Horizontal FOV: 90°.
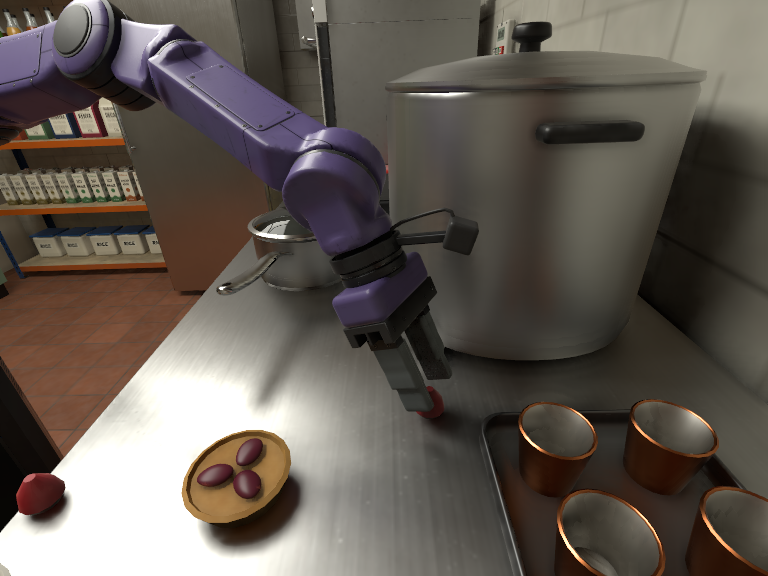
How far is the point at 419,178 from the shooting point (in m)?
0.41

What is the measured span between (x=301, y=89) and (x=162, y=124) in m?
1.01

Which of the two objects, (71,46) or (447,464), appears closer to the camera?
(447,464)

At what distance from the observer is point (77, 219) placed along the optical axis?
10.265 ft

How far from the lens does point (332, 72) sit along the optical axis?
1417 millimetres

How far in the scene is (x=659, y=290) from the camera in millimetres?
555

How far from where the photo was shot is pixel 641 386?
0.42 meters

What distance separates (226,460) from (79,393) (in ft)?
6.30

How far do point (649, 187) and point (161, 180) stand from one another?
241.9 centimetres

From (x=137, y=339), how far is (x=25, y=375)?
18.99 inches

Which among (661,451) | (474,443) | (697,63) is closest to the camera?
(661,451)

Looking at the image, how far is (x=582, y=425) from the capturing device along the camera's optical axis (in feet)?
1.03

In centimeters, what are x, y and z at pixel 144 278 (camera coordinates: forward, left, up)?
(281.0, 174.1, 6.9)

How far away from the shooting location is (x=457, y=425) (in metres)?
0.39

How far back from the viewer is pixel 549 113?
0.32m

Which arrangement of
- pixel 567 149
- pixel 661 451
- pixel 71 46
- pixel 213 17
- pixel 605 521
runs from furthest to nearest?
pixel 213 17 → pixel 71 46 → pixel 567 149 → pixel 661 451 → pixel 605 521

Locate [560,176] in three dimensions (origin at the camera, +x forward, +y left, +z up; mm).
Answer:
(346, -158, 100)

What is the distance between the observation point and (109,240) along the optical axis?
2886mm

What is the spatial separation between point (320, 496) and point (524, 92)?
37.8 centimetres

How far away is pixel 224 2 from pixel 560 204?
2.11 metres

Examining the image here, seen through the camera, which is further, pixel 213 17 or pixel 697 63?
pixel 213 17

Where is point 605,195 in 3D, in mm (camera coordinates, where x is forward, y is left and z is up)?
(356, -204, 85)

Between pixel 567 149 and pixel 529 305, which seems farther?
pixel 529 305
